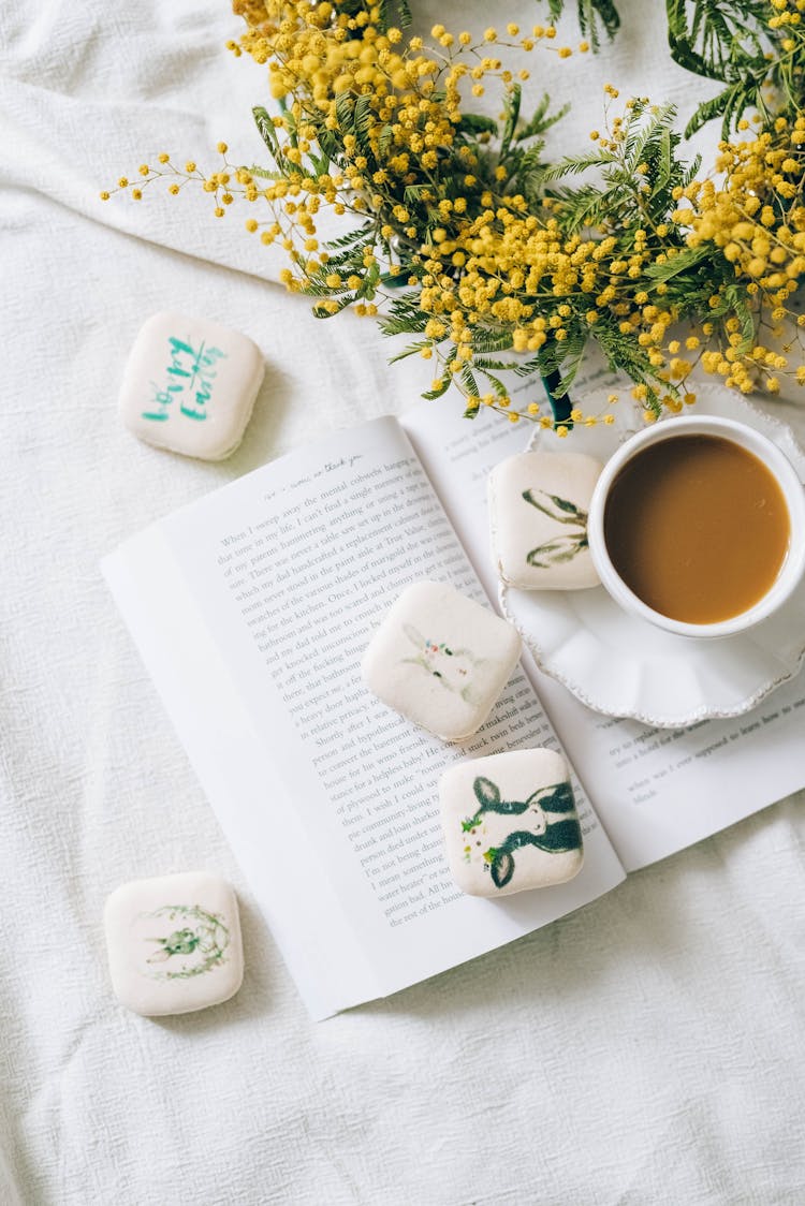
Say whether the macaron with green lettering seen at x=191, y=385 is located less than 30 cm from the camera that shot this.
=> no
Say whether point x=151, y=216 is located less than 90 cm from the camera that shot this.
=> yes
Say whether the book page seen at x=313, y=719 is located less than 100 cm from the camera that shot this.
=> yes
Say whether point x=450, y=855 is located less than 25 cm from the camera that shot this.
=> no
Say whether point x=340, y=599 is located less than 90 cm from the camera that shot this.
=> yes
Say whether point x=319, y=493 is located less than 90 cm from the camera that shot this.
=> yes
